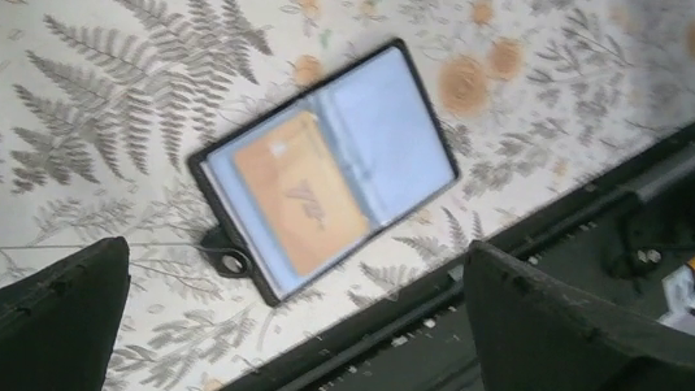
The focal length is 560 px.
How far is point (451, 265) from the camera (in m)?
0.391
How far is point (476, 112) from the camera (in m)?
0.387
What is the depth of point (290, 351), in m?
0.346
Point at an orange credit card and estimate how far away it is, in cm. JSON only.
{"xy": [287, 166], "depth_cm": 32.6}
